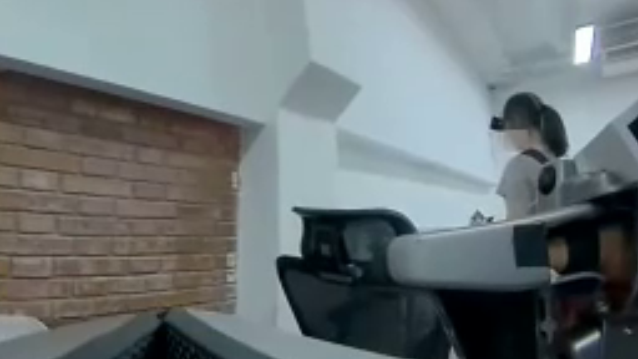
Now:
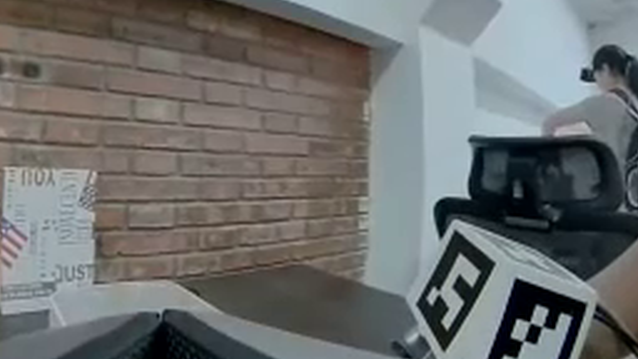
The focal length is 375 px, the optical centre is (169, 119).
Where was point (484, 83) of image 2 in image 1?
[354, 149]
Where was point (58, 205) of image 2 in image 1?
out of view
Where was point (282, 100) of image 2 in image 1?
[152, 172]
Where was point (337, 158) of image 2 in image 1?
[204, 220]
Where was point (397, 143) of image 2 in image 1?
[258, 207]
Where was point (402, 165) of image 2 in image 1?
[261, 226]
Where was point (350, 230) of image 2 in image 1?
[217, 282]
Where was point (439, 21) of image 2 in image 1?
[298, 104]
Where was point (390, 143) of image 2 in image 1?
[253, 207]
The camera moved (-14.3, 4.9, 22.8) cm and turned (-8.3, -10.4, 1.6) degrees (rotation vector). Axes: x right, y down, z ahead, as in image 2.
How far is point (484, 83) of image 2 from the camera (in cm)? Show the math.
Same point in image 1: (354, 149)
Lens distortion: too large to triangulate
Depth ≈ 158.6 cm
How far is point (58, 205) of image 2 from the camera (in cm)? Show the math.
Same point in image 1: out of view, so can't triangulate
Depth ≈ 65.3 cm
